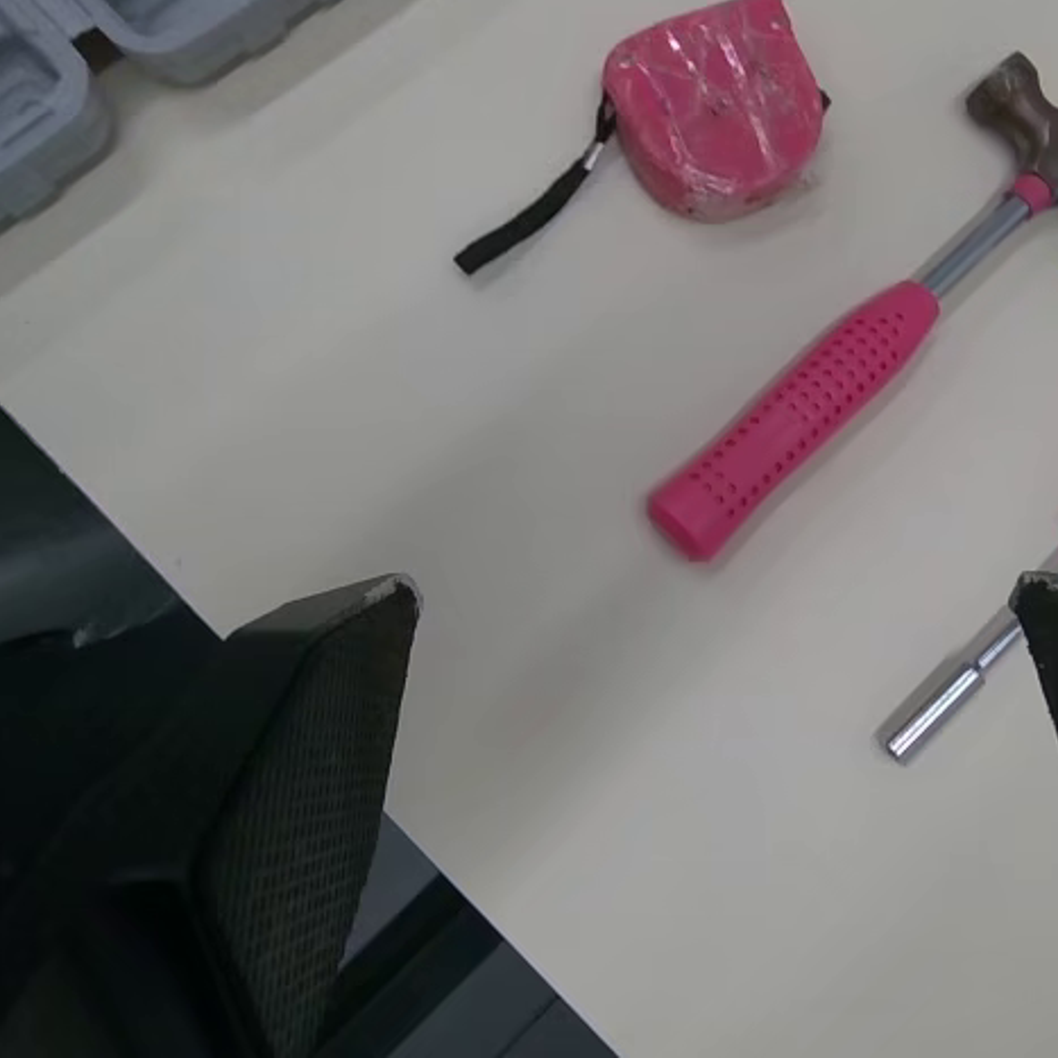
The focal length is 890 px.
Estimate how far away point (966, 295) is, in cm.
26.4
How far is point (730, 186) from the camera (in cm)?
24.6
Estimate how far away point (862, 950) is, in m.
0.239
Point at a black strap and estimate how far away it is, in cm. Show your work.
Location: (540, 214)
Endpoints: (470, 274), (615, 118)
Size in the image = √((615 − 470)² + (274 − 118)²) = 213 px
Real size ≈ 6.3 cm
Depth = focal length × real size / size in the image = 890 × 6.3 / 213 = 26.3 cm
